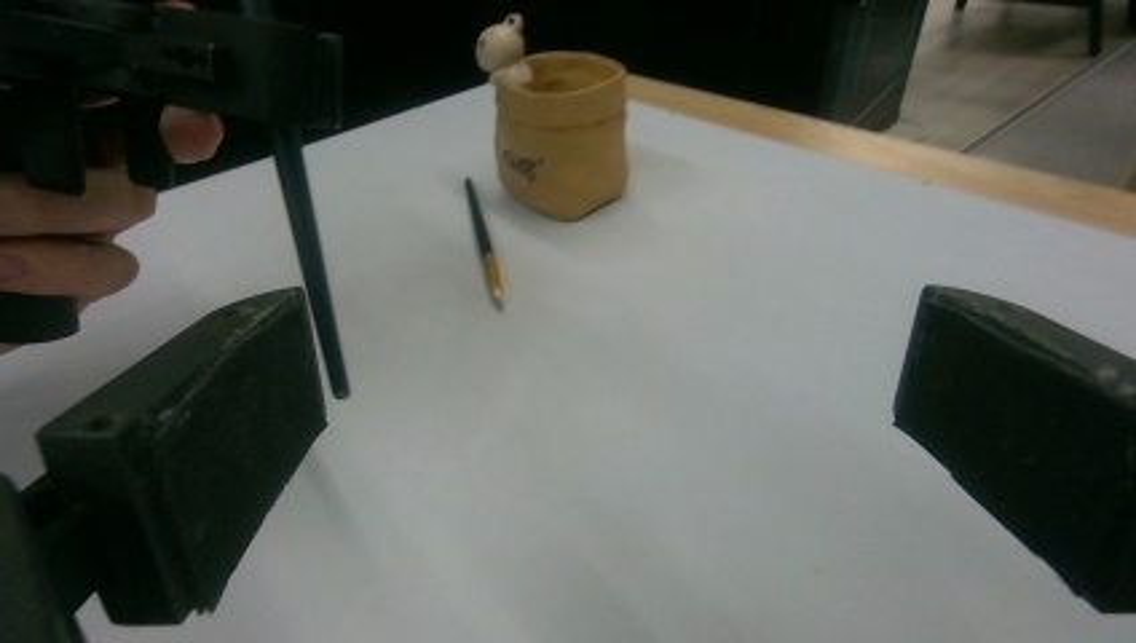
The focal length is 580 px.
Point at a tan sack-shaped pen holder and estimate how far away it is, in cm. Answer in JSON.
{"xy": [561, 113], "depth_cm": 30.9}
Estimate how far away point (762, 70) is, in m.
1.334
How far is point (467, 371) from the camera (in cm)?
25.7
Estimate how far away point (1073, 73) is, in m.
2.369
